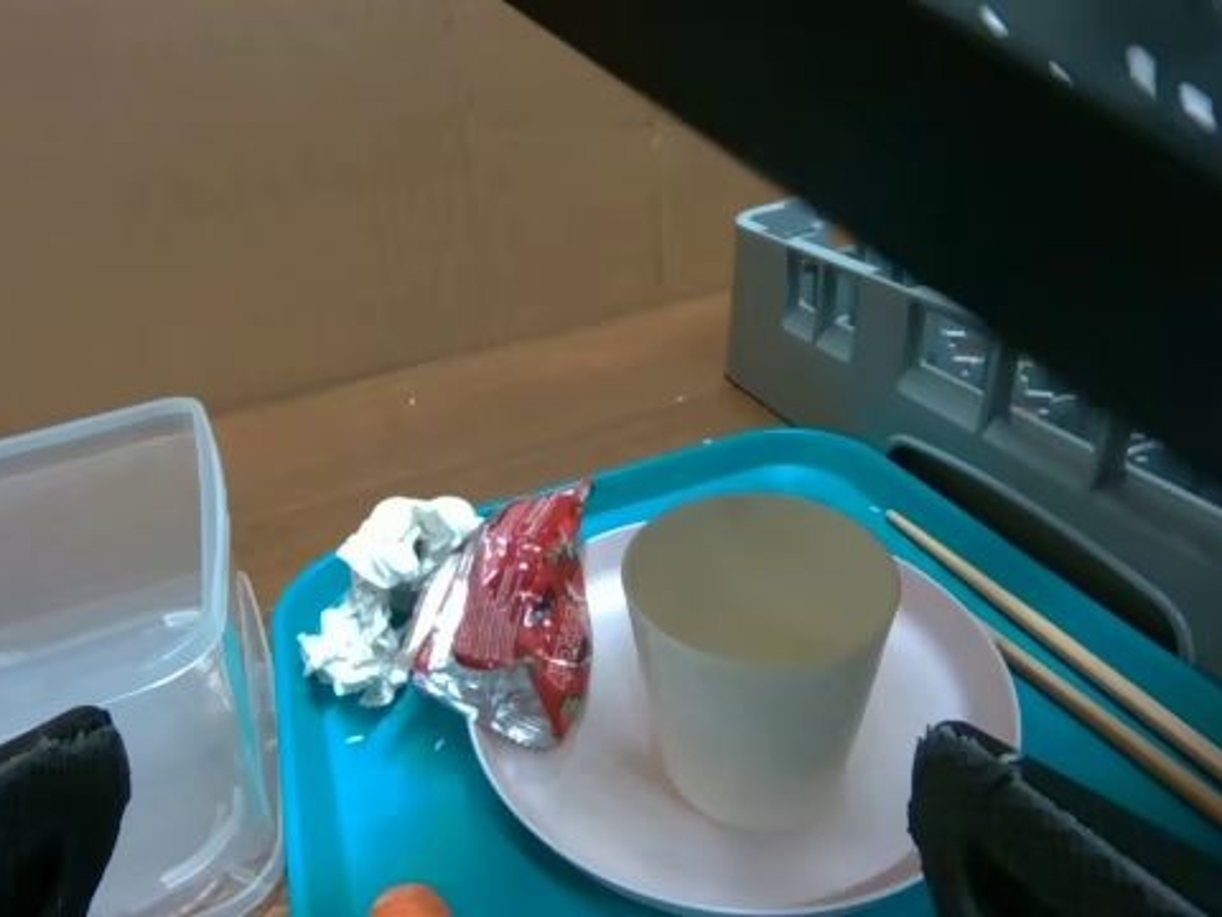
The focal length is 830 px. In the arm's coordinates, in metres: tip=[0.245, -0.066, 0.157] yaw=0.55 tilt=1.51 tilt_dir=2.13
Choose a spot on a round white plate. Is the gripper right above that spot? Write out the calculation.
Round white plate: at (589, 793)
Spot straight below the gripper: below the picture
Error right in the picture: about 0.005 m
Error up in the picture: about 0.118 m
Picture right, in the arm's axes = (cos(yaw), sin(yaw)) = (cos(0.55), sin(0.55)) = (0.853, 0.523)
Picture up, in the arm's axes = (-sin(yaw), cos(yaw)) = (-0.523, 0.853)
Move = error right * picture right + error up * picture up = 0.005 * (0.853, 0.523) + 0.118 * (-0.523, 0.853) = (-0.057, 0.103) m
Goal = tip + move = (0.245, -0.066) + (-0.057, 0.103) = (0.188, 0.037) m
Length of the move = sqrt((-0.057)^2 + 0.103^2) = 0.118 m
Lined up (within 0.02 m)? 0.118 >= 0.02, so no
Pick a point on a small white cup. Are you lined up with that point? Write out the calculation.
Small white cup: at (759, 576)
Spot straight below the gripper: below the picture
Error right in the picture: about 0.059 m
Error up in the picture: about 0.119 m
Picture right, in the arm's axes = (cos(yaw), sin(yaw)) = (cos(0.55), sin(0.55)) = (0.853, 0.523)
Picture up, in the arm's axes = (-sin(yaw), cos(yaw)) = (-0.523, 0.853)
Move = error right * picture right + error up * picture up = 0.059 * (0.853, 0.523) + 0.119 * (-0.523, 0.853) = (-0.012, 0.132) m
Goal = tip + move = (0.245, -0.066) + (-0.012, 0.132) = (0.233, 0.066) m
Length of the move = sqrt((-0.012)^2 + 0.132^2) = 0.133 m
Lined up (within 0.02 m)? 0.133 >= 0.02, so no
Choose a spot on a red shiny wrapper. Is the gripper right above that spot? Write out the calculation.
Red shiny wrapper: at (500, 632)
Spot straight below the gripper: below the picture
Error right in the picture: about -0.022 m
Error up in the picture: about 0.161 m
Picture right, in the arm's axes = (cos(yaw), sin(yaw)) = (cos(0.55), sin(0.55)) = (0.853, 0.523)
Picture up, in the arm's axes = (-sin(yaw), cos(yaw)) = (-0.523, 0.853)
Move = error right * picture right + error up * picture up = -0.022 * (0.853, 0.523) + 0.161 * (-0.523, 0.853) = (-0.103, 0.126) m
Goal = tip + move = (0.245, -0.066) + (-0.103, 0.126) = (0.142, 0.060) m
Length of the move = sqrt((-0.103)^2 + 0.126^2) = 0.163 m
Lined up (within 0.02 m)? 0.163 >= 0.02, so no
